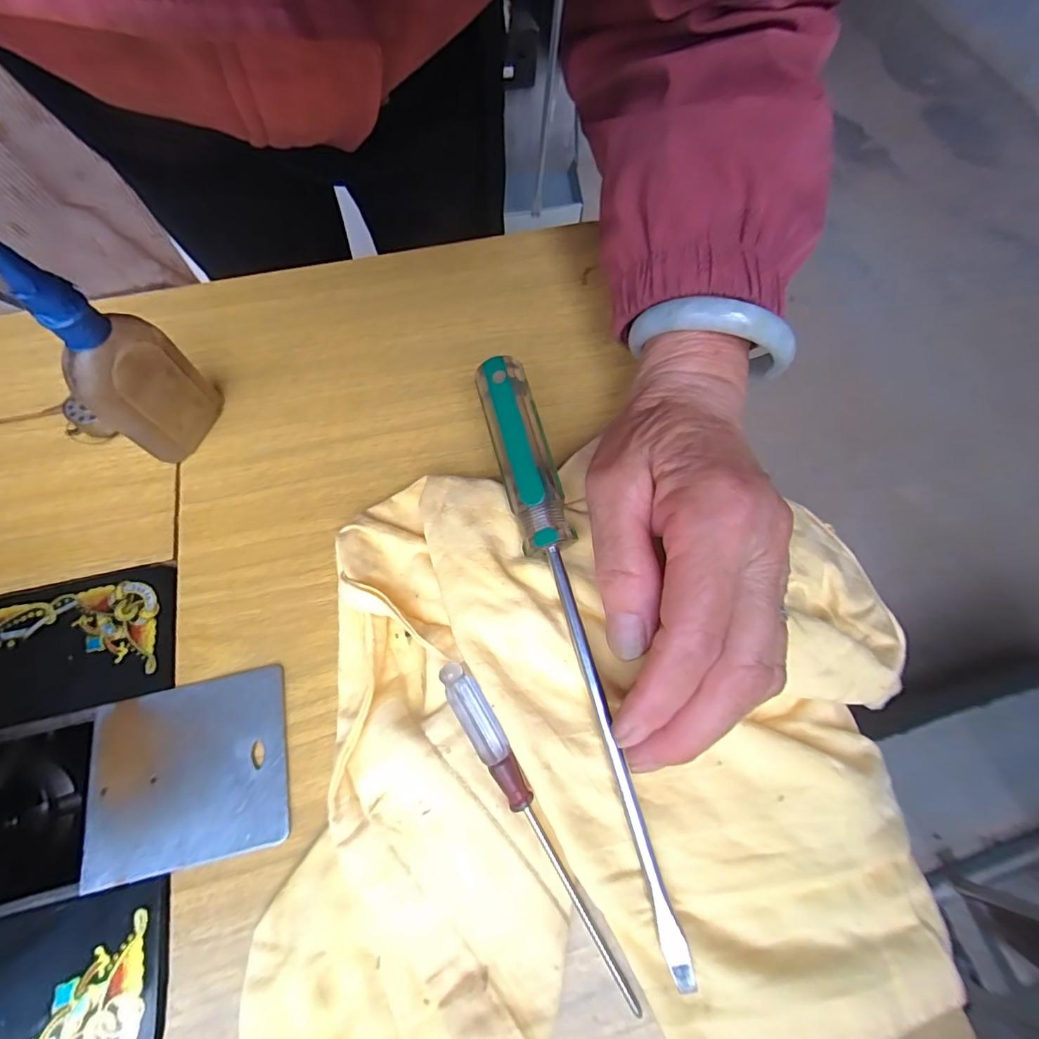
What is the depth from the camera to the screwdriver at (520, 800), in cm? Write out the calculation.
Edges: (447, 662), (640, 1018)
Physical size across the line of sight ≈ 14.4 cm
Size in the image = √((640 - 447)² + (1018 - 662)²) = 405 px
Focal length ≈ 500 px
Depth = focal length · physical size / size in the image = 500 · 14.4 / 405 = 17.8 cm
